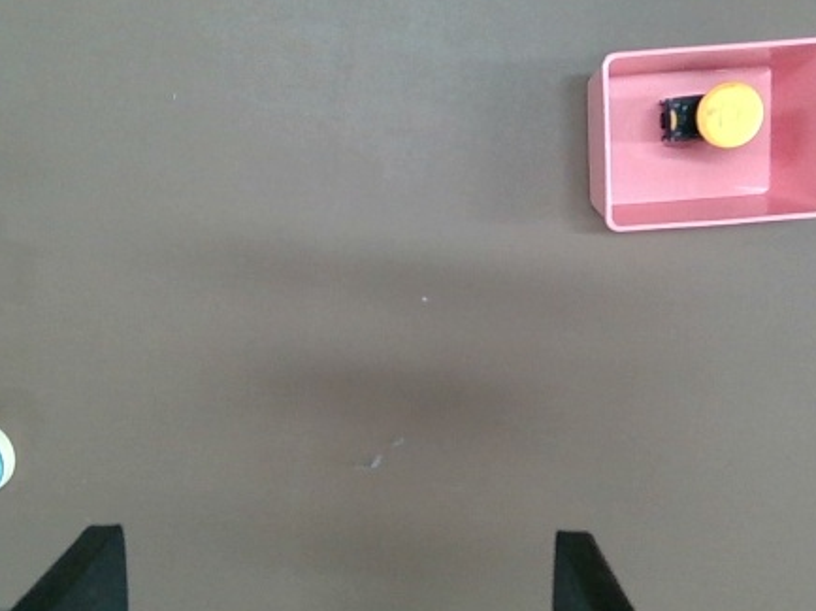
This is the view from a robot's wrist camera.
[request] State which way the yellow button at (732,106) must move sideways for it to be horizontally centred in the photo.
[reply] Left.
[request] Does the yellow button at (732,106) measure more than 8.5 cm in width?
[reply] No.
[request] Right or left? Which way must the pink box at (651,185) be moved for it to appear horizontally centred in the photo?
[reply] Left.
